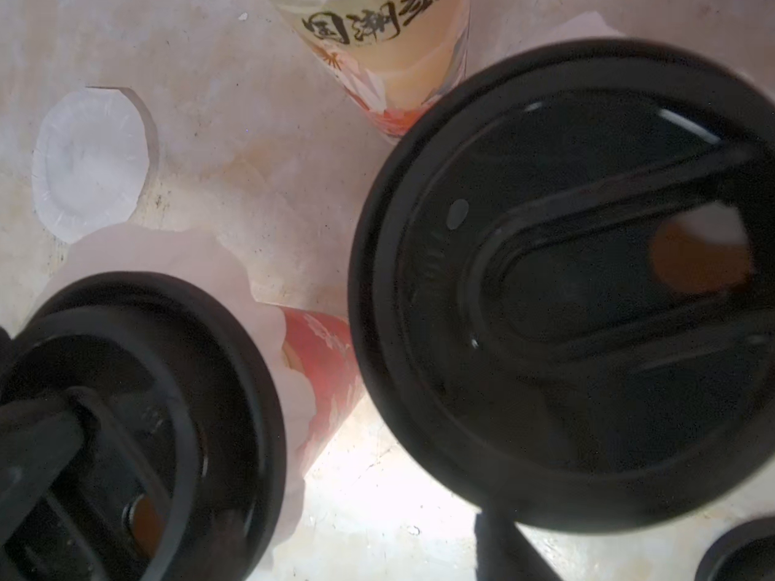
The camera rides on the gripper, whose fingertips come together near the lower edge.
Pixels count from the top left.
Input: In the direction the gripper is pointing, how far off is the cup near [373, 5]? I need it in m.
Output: 0.088
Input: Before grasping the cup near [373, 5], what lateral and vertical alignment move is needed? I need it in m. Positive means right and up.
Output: 0.004, 0.109
